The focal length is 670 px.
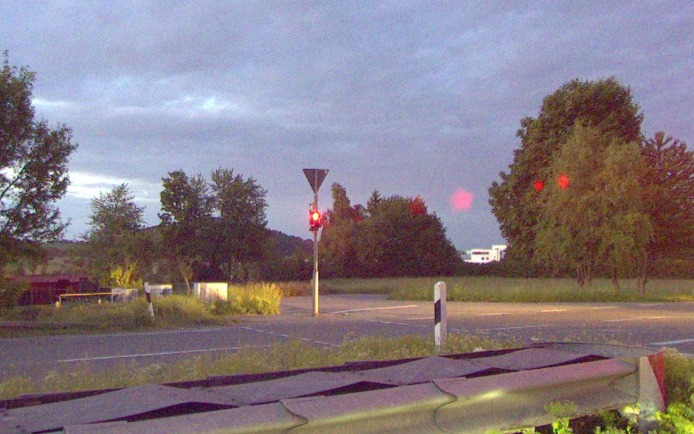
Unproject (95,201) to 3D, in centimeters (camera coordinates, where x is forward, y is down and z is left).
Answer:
(7059, -177, 2787)

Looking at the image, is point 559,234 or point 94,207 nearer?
point 559,234

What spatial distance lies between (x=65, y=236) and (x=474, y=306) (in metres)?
14.4

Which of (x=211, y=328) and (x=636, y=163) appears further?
(x=636, y=163)

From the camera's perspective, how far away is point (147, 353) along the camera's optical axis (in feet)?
34.3

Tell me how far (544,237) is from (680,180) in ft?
27.2

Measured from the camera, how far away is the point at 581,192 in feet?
120

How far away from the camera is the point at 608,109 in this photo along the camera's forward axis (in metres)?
43.1

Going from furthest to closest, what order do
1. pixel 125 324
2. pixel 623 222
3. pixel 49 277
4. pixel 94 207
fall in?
pixel 94 207, pixel 49 277, pixel 623 222, pixel 125 324

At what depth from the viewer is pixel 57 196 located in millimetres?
17341

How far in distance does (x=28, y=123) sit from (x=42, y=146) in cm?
70

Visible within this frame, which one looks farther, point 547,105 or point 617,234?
point 547,105

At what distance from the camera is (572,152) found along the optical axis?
36.4 metres

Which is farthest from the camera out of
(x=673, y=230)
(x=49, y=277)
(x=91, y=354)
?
(x=49, y=277)

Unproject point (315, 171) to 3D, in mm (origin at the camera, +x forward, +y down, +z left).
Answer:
(20854, -1348, 1050)

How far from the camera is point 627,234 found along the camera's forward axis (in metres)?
36.0

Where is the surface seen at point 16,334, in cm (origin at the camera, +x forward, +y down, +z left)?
(1291, 234, 685)

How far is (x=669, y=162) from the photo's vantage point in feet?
132

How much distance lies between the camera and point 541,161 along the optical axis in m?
41.1

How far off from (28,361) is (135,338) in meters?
3.57

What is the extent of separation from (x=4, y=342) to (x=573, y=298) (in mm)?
23470

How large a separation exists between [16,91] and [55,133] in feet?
4.39

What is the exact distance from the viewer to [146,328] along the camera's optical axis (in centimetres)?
1473
